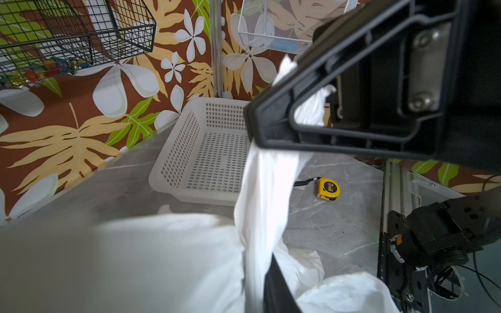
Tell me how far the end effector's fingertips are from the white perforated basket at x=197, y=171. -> 17.1 in
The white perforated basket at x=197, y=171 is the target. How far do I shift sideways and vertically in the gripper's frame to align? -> 5.9 in left, 7.1 in down
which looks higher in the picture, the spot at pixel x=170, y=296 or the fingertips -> the fingertips
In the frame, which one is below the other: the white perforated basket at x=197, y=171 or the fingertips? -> the fingertips
